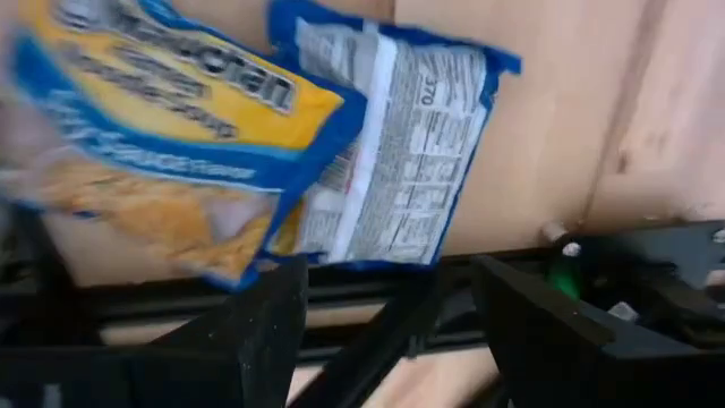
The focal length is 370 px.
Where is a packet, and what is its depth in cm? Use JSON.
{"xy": [172, 139], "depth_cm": 15.1}
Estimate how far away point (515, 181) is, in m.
0.230
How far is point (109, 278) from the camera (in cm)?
22.5
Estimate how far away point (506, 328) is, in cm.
8.6
